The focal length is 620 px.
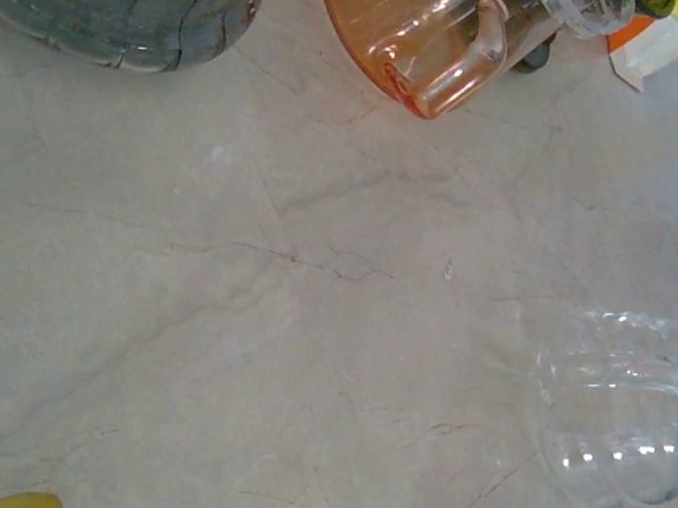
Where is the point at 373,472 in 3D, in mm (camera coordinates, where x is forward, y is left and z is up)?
(233, -13, -84)

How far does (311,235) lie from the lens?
23.9 cm

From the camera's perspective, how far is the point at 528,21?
226 mm

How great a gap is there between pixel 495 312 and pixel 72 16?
0.219m

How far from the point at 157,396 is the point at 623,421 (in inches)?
11.80

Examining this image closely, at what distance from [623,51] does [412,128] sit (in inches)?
10.62

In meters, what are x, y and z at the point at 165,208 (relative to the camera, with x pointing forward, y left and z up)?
(0.202, 0.055, 0.014)

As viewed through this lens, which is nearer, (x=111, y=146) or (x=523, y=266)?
(x=111, y=146)

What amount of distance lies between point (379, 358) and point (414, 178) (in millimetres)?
87

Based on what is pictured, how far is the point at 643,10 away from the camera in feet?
0.979

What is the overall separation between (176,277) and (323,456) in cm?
8.2

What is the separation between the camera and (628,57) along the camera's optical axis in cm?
47.2

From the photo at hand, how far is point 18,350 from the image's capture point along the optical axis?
0.165 m

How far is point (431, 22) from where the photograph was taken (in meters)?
0.245

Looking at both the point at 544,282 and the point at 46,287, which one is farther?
the point at 544,282

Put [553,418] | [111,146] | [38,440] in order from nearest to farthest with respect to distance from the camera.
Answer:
[38,440], [111,146], [553,418]

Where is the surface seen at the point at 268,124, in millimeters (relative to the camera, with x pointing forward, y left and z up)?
(237, 26, 48)

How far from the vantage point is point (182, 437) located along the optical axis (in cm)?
18.8

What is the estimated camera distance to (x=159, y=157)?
0.670 feet

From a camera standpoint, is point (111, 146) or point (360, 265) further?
point (360, 265)

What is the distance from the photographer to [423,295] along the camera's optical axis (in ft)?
0.896

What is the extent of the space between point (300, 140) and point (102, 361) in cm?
11.3

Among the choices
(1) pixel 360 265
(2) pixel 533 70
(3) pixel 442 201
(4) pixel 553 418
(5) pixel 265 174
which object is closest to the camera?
(5) pixel 265 174
